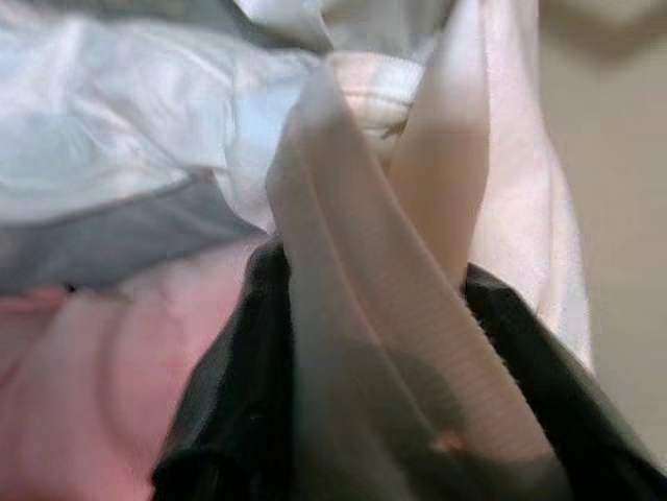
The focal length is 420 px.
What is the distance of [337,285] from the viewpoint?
6.6 cm

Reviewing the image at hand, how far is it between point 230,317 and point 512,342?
43mm

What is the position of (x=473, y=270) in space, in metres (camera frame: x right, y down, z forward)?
(0.024, 0.004, 0.071)

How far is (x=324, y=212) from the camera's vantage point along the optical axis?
0.07 metres

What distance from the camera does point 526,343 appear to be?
0.205ft

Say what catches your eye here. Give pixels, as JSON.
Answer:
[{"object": "pale garment", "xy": [417, 208]}]

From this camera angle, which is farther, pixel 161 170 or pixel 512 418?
pixel 161 170

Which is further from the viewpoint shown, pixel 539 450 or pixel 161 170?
pixel 161 170

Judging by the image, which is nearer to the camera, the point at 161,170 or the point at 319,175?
the point at 319,175

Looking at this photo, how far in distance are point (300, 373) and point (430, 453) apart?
0.02m

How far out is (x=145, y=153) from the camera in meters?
0.20

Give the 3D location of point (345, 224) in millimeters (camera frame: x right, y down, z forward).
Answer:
(2, -3, 69)

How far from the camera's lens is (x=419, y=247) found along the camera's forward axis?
0.07m

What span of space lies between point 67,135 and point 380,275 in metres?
0.21

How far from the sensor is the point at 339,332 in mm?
63

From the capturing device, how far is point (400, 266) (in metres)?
0.06

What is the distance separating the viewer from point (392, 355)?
2.39 inches

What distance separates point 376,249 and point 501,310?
0.071 feet
